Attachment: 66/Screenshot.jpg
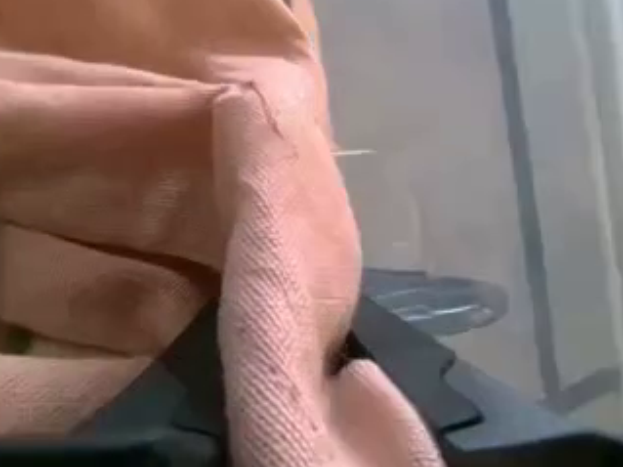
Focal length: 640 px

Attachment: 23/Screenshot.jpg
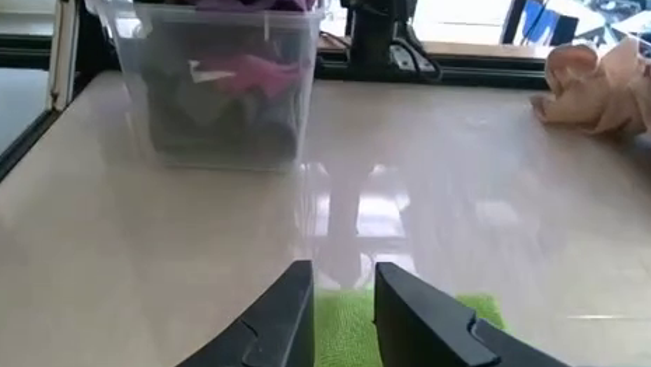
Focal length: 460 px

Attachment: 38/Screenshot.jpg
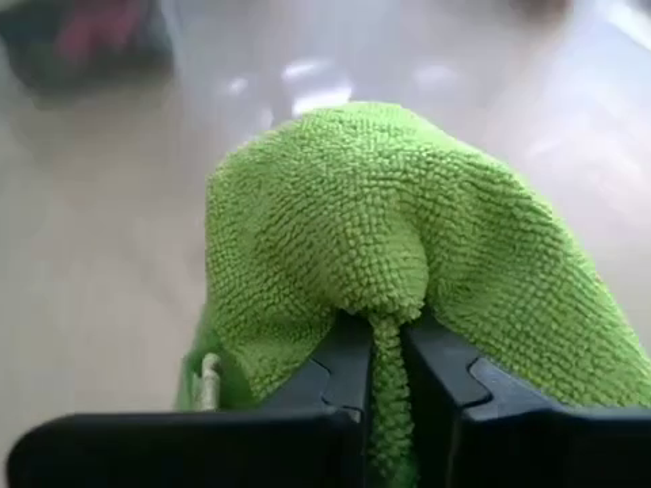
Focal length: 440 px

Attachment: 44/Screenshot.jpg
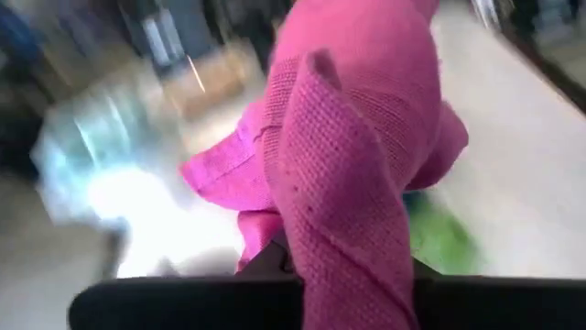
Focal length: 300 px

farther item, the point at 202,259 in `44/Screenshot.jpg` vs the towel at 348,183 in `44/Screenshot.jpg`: the point at 202,259 in `44/Screenshot.jpg`
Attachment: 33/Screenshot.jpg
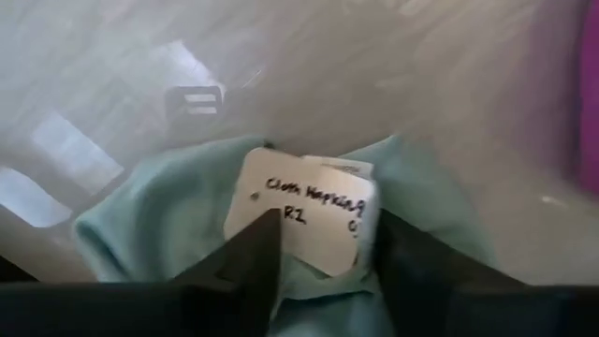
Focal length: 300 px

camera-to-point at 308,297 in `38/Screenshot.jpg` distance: 4.0 inches
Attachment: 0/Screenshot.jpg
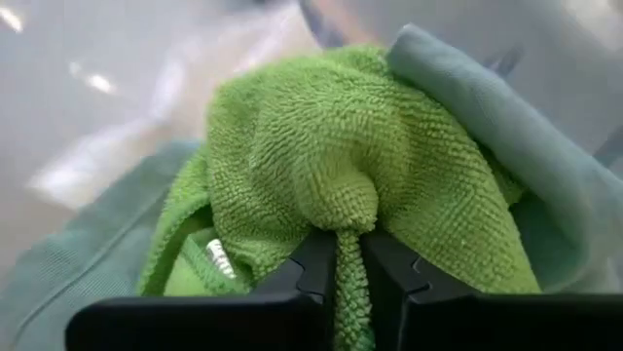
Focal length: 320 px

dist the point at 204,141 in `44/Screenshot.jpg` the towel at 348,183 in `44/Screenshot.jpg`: 24.0 inches
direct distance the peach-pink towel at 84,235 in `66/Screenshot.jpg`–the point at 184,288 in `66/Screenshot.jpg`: 0.7 inches
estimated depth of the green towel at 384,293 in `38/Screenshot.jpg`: 3.5 inches
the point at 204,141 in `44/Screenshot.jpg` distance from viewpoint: 25.0 inches
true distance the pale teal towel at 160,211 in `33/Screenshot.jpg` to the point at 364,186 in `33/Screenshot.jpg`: 3.0 inches
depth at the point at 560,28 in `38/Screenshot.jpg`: 15.5 inches
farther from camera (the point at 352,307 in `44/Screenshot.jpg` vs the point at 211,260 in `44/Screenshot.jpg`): the point at 211,260 in `44/Screenshot.jpg`
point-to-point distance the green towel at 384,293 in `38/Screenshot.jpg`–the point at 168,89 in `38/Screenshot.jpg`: 14.6 inches
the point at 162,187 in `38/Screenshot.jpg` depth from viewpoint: 12.8 inches
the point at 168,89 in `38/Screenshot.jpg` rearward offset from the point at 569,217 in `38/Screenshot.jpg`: 4.5 inches
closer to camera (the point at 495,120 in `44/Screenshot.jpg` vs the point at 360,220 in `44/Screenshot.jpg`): the point at 360,220 in `44/Screenshot.jpg`
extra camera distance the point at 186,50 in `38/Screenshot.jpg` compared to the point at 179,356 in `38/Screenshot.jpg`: 6.8 inches
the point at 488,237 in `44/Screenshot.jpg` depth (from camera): 12.1 inches
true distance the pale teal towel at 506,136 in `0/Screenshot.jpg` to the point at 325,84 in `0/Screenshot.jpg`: 2.1 inches
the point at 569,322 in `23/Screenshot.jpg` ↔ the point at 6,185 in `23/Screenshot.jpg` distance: 18.0 inches
